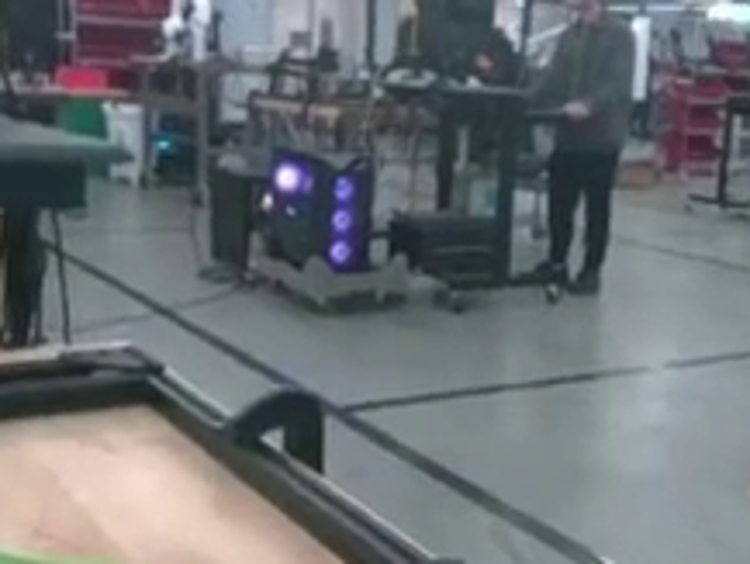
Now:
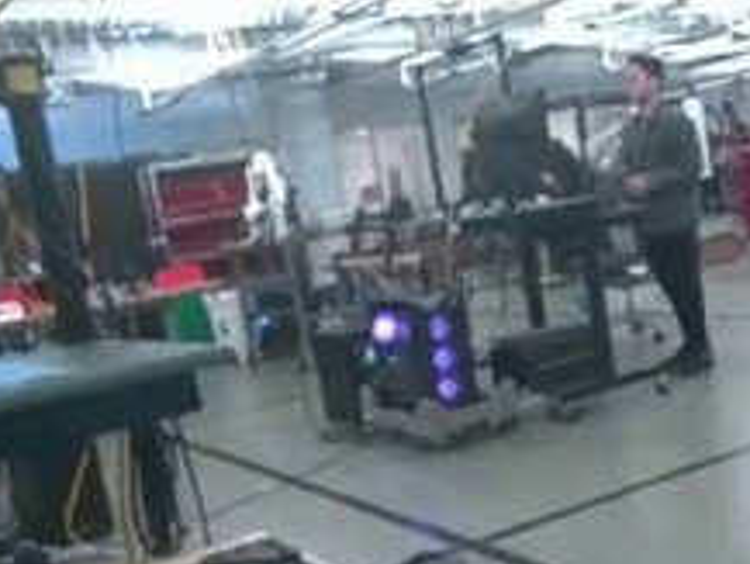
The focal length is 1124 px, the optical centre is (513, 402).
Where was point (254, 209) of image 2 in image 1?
[174, 25]
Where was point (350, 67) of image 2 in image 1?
out of view
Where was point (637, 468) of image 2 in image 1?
[513, 370]
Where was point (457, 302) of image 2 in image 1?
[366, 168]
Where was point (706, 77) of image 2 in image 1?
[660, 0]
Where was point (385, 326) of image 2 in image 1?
[288, 176]
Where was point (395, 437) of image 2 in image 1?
[277, 289]
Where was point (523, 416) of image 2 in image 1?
[410, 296]
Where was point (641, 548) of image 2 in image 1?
[499, 446]
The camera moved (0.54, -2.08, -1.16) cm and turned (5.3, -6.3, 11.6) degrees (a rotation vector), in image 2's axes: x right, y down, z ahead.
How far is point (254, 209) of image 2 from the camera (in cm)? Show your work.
Same point in image 1: (174, 25)
Lens distortion: small
Corrected for the turn = (174, 25) rotated by (-5.3, 6.3, -11.6) degrees = (256, 205)
Shift in y = 205 - 209 = -4 px, too small to triangulate
Depth by eye: about 547.1 cm
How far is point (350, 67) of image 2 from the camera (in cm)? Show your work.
Same point in image 1: out of view, so can't triangulate
Depth by eye: about 559.5 cm
